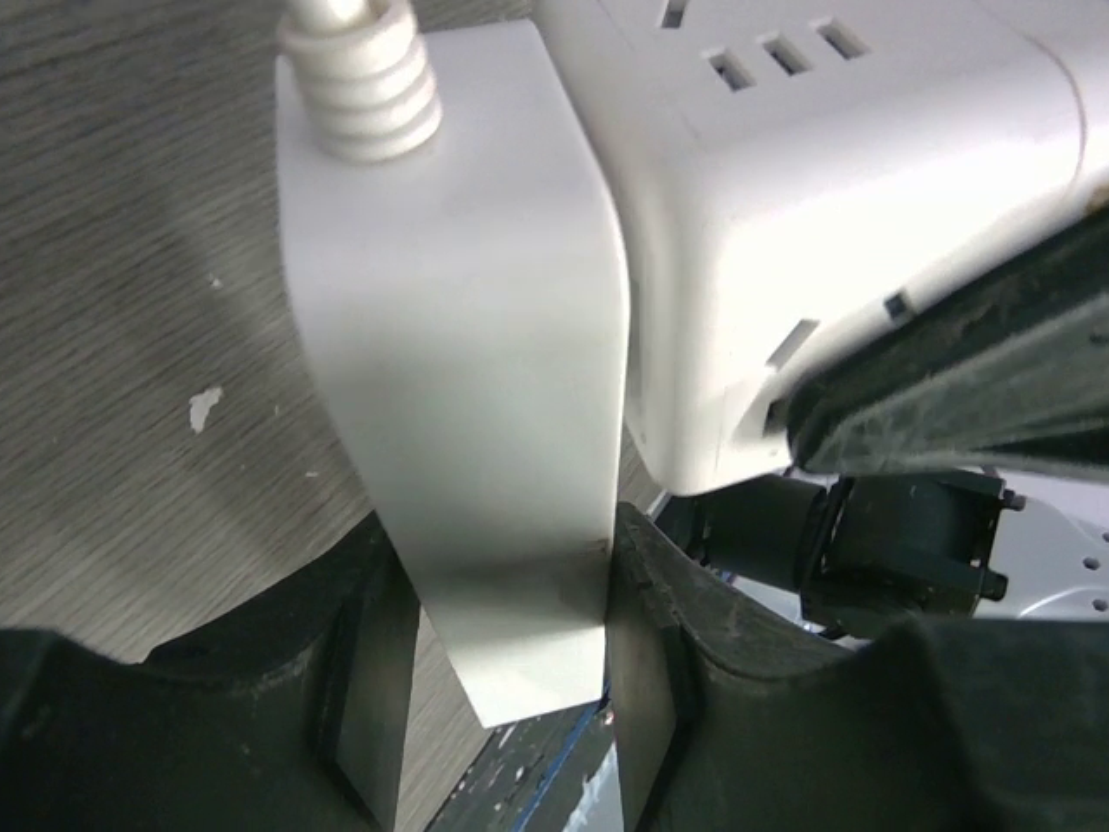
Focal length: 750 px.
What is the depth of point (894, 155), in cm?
6.9
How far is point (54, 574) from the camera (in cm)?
14.4
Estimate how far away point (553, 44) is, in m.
0.083
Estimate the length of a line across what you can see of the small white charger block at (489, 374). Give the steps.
Physical size ≈ 3.2 cm
Edge pixels: (325, 402), (624, 352)
Size in pixels = √((624 - 325)² + (402 - 352)²) = 303 px
